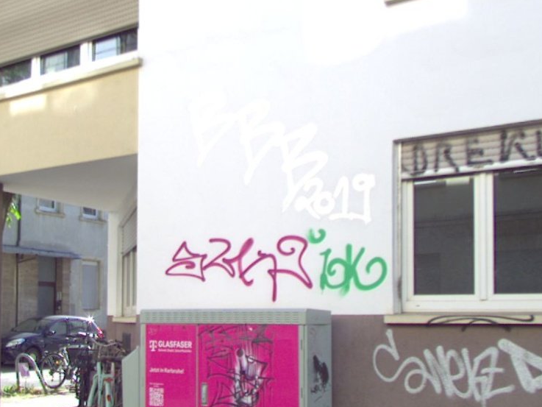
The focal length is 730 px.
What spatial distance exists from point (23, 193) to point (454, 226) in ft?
19.7

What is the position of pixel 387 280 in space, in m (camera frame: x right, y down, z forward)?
(0.95, 0.63, 6.28)

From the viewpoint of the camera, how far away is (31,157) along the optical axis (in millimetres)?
8438

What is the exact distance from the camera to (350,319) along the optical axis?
6346 mm

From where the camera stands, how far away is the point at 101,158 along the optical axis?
7910 millimetres

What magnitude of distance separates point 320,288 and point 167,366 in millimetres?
1517

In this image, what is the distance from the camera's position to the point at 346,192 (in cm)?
653

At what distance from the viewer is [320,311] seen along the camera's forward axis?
628 centimetres

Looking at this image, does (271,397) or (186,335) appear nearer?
(271,397)

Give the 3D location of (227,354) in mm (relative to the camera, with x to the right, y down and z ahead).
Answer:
(-364, 1239, 6151)

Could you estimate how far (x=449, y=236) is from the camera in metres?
6.26

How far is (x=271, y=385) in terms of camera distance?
5.92 metres

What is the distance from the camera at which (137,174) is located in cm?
875

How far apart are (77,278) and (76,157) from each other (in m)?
20.5

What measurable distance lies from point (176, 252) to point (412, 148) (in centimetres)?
244

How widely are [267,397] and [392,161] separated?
7.10 feet

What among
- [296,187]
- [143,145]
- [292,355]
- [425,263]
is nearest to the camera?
[292,355]

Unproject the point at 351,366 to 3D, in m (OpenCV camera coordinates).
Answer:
(0.68, 1.35, 6.30)

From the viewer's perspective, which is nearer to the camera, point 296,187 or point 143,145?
point 296,187

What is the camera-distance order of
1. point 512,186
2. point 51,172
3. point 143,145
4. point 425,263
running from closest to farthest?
point 425,263 < point 143,145 < point 51,172 < point 512,186

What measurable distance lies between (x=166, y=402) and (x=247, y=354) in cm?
91

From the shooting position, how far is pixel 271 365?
5.92 meters

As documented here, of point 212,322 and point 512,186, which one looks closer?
point 212,322
